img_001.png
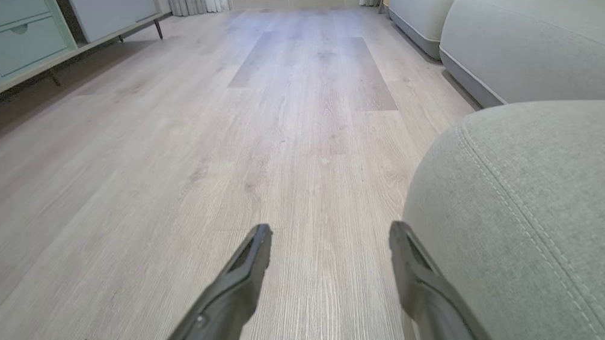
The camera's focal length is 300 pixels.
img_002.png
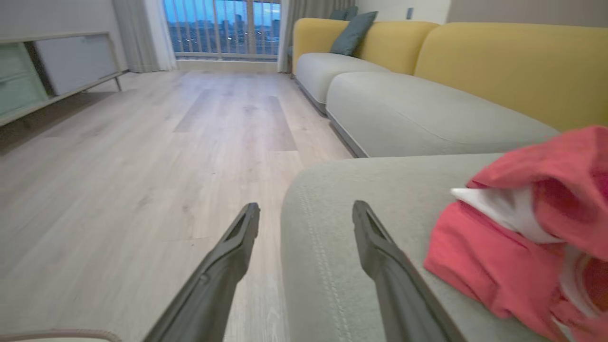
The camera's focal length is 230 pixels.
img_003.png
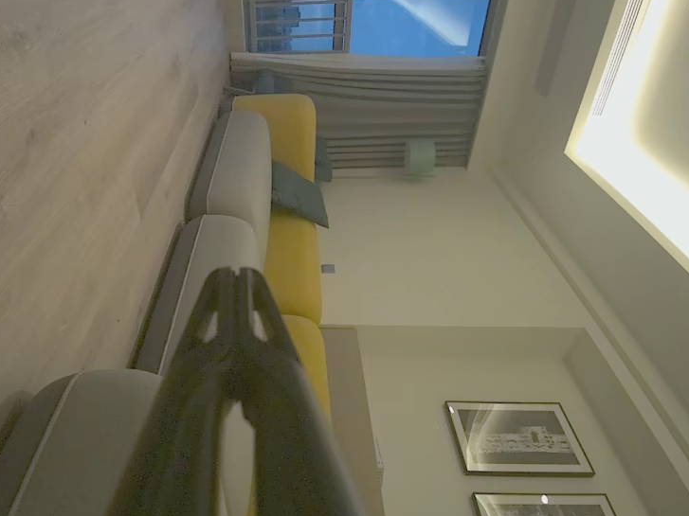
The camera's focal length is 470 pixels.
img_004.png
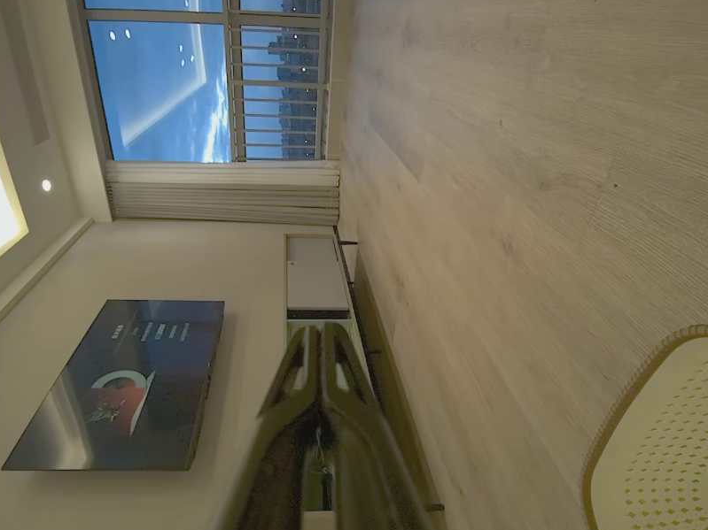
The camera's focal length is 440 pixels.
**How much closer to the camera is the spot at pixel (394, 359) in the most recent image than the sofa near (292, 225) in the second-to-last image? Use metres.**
0.91

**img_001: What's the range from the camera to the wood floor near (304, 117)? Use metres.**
1.17

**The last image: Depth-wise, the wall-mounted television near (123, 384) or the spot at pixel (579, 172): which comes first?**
spot at pixel (579, 172)

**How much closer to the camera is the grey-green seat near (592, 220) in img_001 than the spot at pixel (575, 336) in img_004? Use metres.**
0.63

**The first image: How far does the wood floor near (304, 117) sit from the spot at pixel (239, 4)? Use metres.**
2.92

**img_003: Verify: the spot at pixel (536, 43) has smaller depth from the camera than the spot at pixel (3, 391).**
no

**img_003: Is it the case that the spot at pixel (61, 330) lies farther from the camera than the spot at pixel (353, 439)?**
no

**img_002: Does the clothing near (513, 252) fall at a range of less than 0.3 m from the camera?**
yes

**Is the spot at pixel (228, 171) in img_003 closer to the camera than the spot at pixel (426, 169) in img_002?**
no

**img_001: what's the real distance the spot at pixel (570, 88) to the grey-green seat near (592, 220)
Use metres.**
0.65

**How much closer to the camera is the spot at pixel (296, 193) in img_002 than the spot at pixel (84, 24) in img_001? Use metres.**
1.16

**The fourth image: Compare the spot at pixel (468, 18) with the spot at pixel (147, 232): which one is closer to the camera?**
spot at pixel (468, 18)

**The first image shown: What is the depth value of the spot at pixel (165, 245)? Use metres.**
0.69

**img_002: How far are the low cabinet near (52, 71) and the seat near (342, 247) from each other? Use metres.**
2.12

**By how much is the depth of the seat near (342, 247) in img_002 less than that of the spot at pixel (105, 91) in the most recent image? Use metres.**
3.66

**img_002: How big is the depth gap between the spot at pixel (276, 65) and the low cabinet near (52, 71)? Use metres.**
2.28

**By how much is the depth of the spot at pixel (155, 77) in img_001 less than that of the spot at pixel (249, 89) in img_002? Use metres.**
0.90

